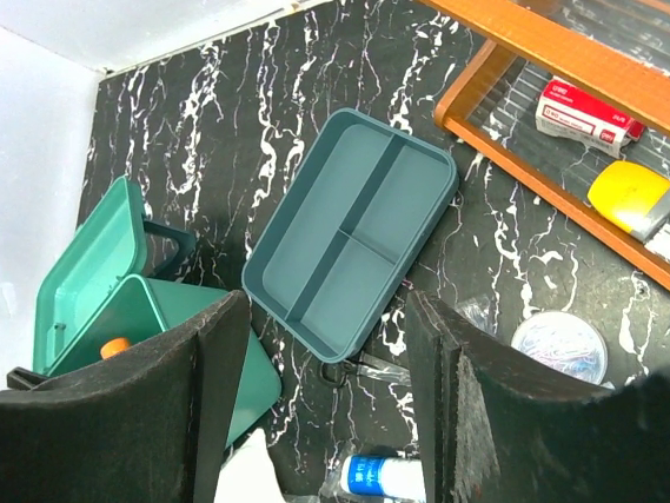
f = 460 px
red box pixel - <586, 113>
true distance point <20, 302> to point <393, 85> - 25 in
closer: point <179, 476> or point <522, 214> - Point <179, 476>
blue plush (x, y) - Not found
